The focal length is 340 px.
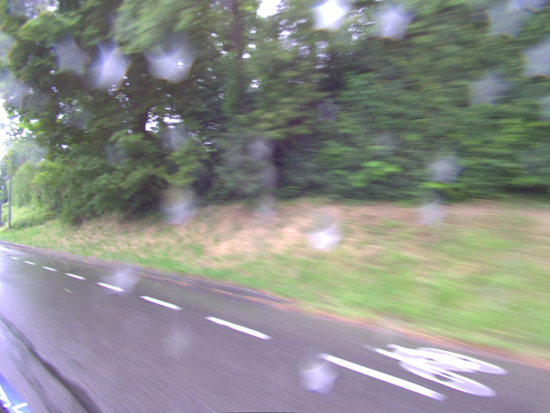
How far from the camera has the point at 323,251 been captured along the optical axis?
22.9 feet

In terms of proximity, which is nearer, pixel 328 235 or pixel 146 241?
pixel 328 235

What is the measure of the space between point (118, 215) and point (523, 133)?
48.4 feet

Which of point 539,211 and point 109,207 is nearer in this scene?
point 539,211

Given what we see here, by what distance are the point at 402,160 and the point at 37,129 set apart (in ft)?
57.6

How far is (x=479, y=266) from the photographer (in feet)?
17.7

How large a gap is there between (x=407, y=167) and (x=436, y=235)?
1672mm

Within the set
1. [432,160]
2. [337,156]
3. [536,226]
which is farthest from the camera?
[337,156]

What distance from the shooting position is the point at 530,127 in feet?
19.6

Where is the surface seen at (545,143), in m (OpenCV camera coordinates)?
(4.46, -1.02, 5.82)

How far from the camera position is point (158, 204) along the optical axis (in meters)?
13.5

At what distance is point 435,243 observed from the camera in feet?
20.2

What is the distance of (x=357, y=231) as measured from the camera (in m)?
7.25

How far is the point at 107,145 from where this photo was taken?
12540mm

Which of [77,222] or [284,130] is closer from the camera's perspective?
[284,130]

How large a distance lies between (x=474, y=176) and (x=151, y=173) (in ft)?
29.7

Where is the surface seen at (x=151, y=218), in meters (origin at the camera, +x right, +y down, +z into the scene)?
(-5.00, 0.46, 13.68)

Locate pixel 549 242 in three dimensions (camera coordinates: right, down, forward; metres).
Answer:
(4.09, 0.52, 5.26)

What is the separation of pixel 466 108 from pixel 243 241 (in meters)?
5.59

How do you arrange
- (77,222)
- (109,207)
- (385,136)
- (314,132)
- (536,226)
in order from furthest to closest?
(77,222)
(109,207)
(314,132)
(385,136)
(536,226)

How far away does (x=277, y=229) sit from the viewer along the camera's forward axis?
8.54 metres

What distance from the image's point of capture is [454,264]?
554 cm

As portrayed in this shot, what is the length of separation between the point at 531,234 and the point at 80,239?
15325mm
